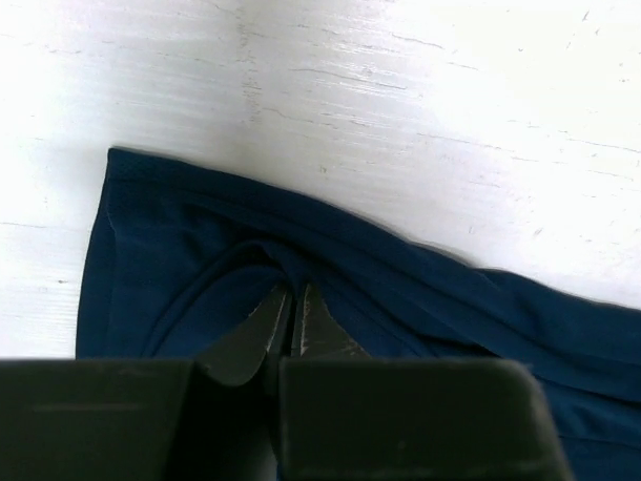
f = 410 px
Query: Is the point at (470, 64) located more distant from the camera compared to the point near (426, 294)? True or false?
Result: false
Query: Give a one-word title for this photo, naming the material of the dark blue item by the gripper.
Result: Fabric
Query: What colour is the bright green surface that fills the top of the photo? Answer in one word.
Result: White
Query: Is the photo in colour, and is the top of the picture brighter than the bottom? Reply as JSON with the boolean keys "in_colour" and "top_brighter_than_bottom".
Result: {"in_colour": true, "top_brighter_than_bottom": true}
